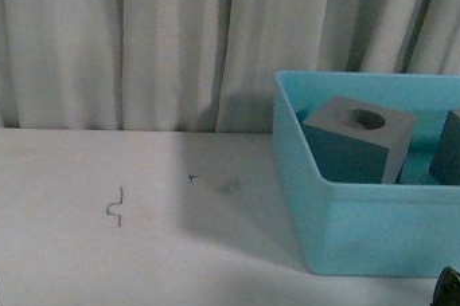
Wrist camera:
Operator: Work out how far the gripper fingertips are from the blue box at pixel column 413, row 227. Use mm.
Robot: 392 mm, roughly.
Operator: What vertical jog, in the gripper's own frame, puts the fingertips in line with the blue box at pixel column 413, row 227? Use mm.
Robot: Shift 196 mm down.
